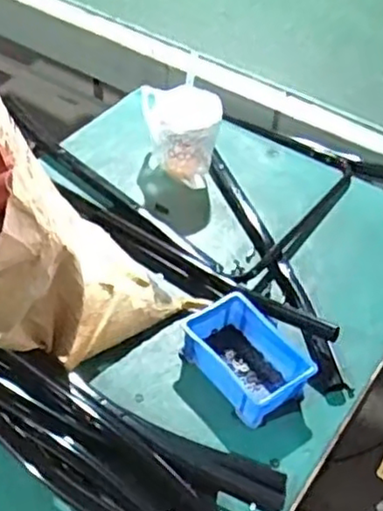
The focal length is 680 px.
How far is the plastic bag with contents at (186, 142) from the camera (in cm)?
102.3
